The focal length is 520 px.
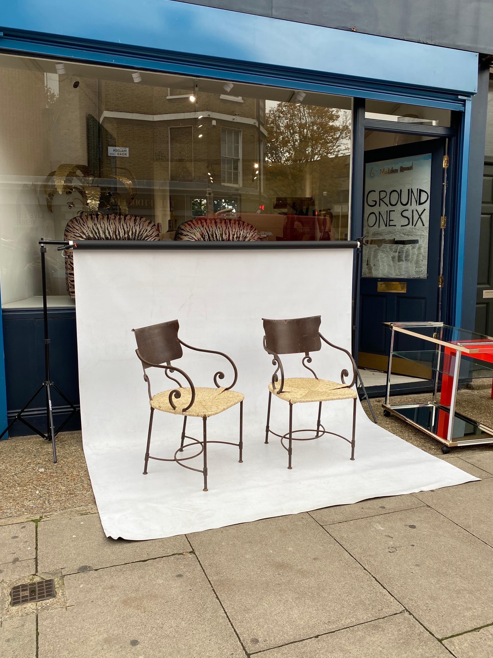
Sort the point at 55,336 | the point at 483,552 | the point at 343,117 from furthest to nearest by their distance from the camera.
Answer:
the point at 343,117 > the point at 55,336 > the point at 483,552

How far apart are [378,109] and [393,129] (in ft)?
0.86

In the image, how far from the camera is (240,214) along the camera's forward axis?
5.09 m

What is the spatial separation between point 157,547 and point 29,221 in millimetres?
3092

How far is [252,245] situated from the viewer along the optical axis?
14.7 ft

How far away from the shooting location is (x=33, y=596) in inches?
91.0

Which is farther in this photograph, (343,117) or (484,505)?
(343,117)

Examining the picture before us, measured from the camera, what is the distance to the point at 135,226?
15.4 feet

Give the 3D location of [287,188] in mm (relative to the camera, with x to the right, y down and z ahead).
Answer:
(419, -1447, 5359)

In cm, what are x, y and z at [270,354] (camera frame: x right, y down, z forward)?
(20, 20, 420)

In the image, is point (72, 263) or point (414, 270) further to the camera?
point (414, 270)

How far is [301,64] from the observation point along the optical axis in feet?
15.4

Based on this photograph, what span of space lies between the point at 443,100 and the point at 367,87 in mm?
946

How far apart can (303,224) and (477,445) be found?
2.63 metres

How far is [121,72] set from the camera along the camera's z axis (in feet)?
14.4

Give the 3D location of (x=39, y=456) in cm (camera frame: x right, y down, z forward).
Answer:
(-155, 95, 390)

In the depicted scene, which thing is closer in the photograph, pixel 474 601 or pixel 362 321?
pixel 474 601

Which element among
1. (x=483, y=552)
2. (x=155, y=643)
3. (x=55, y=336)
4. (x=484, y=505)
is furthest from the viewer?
(x=55, y=336)

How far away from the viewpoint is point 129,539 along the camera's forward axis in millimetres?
2770

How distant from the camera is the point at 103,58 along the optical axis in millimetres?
4158

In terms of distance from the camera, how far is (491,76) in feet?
19.7

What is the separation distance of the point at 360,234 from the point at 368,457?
240 cm

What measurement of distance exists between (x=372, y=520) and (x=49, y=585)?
1.76 metres
